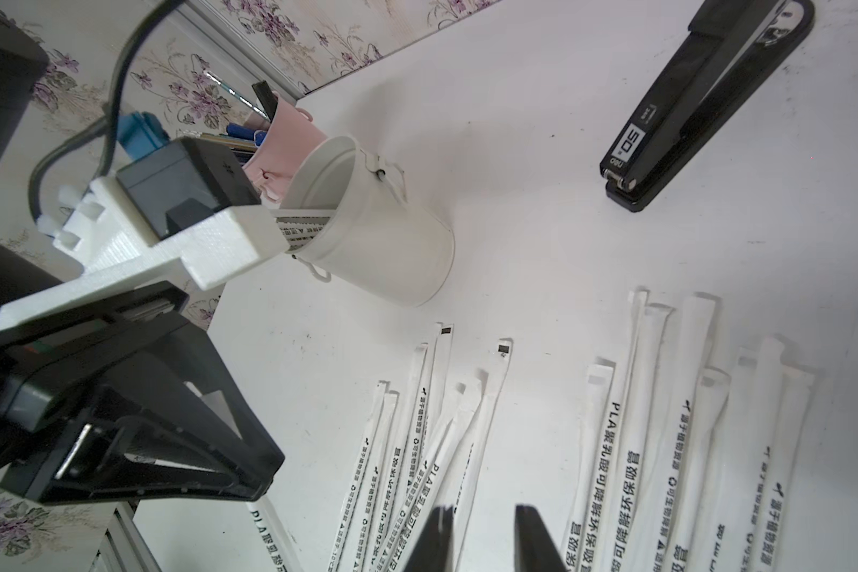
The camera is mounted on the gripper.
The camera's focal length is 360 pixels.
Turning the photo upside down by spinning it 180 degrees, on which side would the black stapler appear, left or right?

left

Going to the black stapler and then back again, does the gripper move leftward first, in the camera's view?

no

